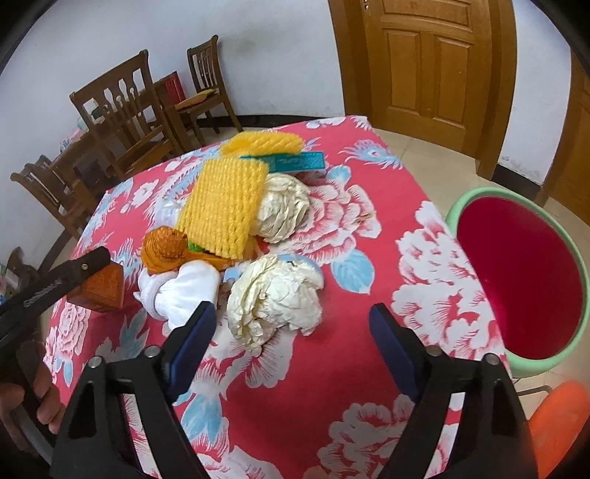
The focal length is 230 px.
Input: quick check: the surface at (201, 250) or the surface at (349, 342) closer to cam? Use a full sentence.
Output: Of the surface at (349, 342) and the surface at (201, 250), the one nearer the lens is the surface at (349, 342).
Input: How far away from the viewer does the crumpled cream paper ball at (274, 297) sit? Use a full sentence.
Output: The depth of the crumpled cream paper ball at (274, 297) is 12.1 cm.
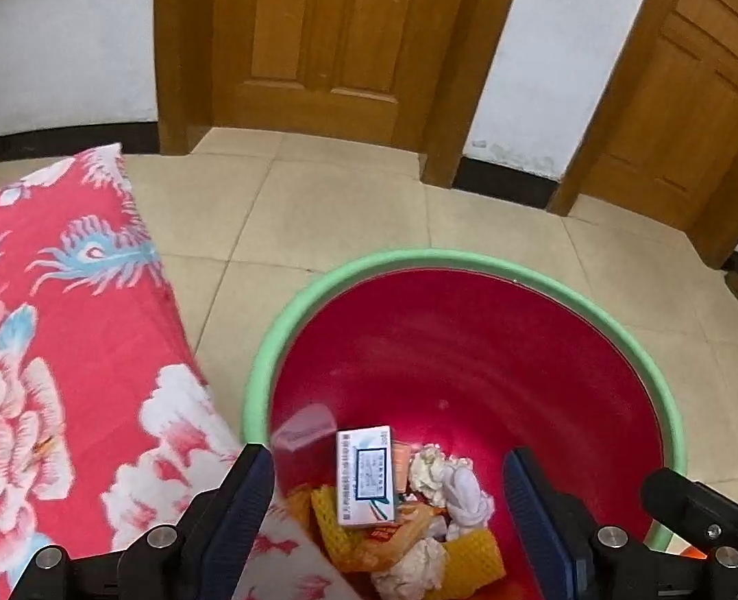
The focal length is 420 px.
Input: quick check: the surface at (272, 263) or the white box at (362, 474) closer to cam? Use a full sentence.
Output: Of the white box at (362, 474) and the surface at (272, 263), the one nearer the lens is the white box at (362, 474).
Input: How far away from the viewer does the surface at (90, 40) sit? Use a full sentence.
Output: The depth of the surface at (90, 40) is 94.6 cm.
